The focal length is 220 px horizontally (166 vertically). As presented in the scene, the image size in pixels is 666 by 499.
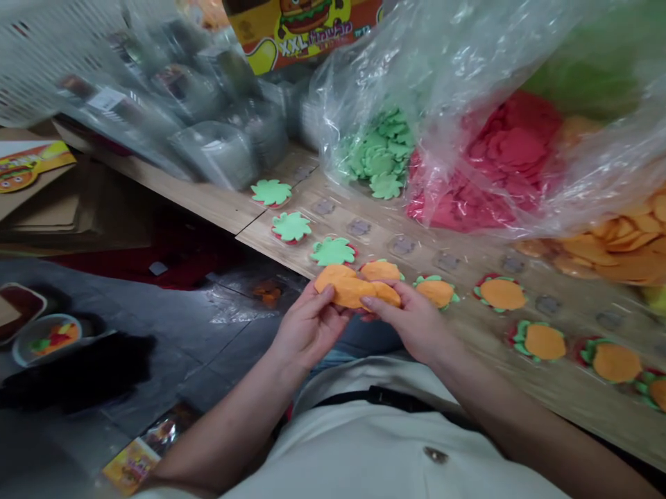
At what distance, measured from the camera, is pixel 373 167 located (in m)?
0.40

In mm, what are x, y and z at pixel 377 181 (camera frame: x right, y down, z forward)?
(82, -170, 413)

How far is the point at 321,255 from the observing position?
13.78 inches

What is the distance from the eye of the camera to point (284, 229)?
0.36m

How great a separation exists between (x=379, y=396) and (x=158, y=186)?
585 millimetres

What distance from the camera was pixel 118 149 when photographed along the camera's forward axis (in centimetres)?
43.2

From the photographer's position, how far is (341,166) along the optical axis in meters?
0.38

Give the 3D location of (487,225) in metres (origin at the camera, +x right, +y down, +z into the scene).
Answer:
(0.270, -0.055, 0.396)

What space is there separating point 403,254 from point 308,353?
256mm

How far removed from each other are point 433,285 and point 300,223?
244 mm

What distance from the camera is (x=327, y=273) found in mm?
282

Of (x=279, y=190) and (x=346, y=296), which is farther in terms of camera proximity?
(x=279, y=190)

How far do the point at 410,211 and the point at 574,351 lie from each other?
362 mm

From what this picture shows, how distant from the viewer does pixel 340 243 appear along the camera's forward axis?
359 millimetres

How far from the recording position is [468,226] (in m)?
0.39

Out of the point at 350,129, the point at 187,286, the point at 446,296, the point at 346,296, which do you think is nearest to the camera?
the point at 346,296

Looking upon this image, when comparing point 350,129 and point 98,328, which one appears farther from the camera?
point 98,328

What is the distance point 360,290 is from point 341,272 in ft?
0.12

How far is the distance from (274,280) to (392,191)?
743 mm

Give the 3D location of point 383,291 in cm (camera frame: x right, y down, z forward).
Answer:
(6.2, 6.9, 27.9)

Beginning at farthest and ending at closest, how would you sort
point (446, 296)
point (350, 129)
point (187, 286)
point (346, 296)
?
point (187, 286)
point (350, 129)
point (446, 296)
point (346, 296)

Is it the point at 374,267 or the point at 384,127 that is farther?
the point at 384,127

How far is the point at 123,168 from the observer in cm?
41.3
